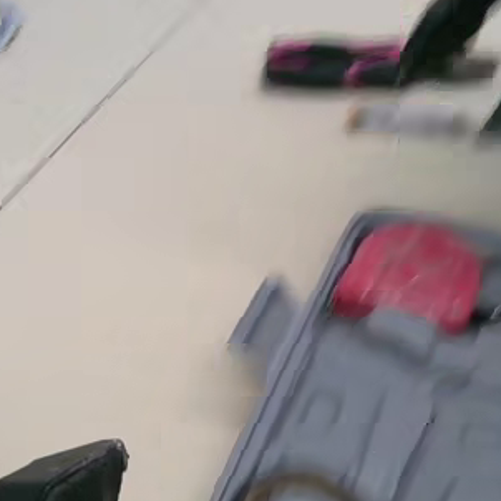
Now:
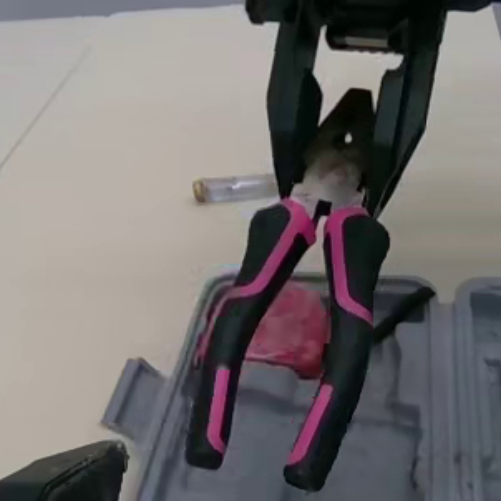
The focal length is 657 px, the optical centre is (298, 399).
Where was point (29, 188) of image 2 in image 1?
[174, 85]
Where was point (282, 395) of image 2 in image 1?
[419, 352]
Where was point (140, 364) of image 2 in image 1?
[277, 284]
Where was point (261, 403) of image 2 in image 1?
[393, 357]
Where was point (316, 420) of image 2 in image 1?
moved
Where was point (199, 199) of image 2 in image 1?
[353, 127]
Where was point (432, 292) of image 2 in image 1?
out of view
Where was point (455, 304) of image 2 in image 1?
out of view
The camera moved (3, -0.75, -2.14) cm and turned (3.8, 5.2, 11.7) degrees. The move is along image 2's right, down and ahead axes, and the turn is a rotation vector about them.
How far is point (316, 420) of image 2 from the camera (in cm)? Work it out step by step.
Same point in image 1: it moved, so can't triangulate
Depth by eye ~ 19.1 cm
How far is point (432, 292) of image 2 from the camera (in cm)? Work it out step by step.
Same point in image 1: out of view, so can't triangulate
Depth by eye ~ 31.6 cm
